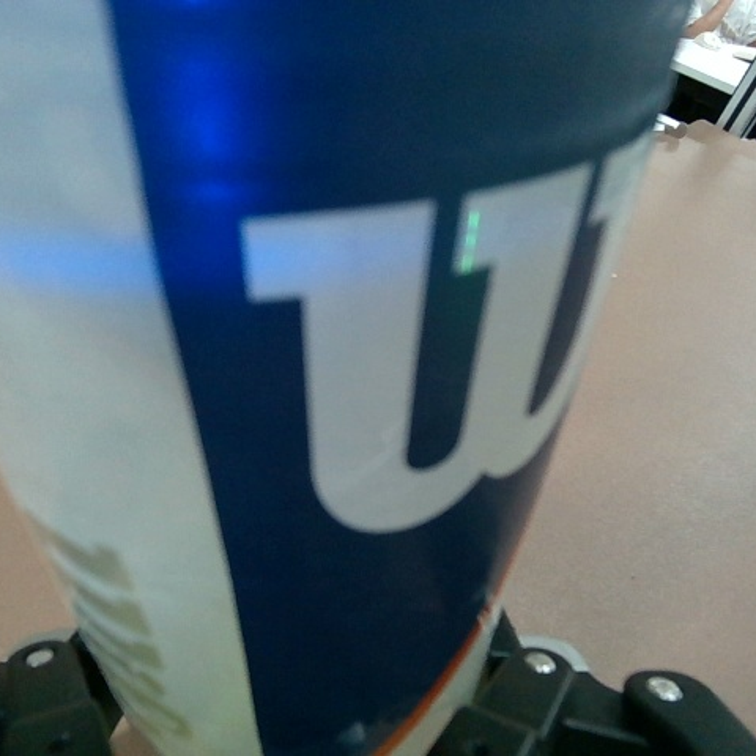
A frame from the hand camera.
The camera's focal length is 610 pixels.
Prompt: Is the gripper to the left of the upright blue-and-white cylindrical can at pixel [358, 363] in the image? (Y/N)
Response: Y.

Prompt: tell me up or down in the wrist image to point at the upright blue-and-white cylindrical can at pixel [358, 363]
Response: Up.

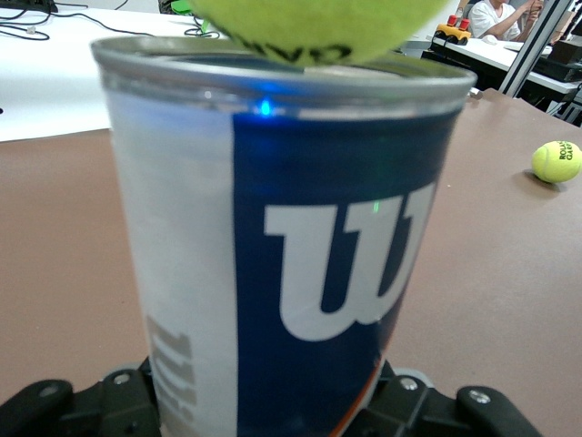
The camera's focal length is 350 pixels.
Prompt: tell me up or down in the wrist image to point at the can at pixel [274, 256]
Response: Up.

